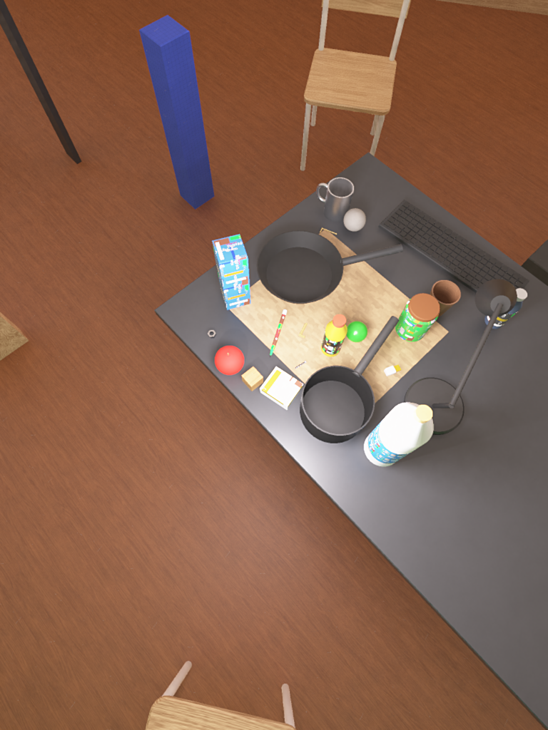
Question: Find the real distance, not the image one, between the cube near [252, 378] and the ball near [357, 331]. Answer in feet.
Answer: 1.0 ft

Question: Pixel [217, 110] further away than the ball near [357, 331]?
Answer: yes

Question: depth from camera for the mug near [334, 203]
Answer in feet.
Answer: 4.2 ft

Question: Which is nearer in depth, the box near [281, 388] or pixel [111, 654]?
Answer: the box near [281, 388]

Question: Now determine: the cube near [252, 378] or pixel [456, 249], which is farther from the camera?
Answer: pixel [456, 249]

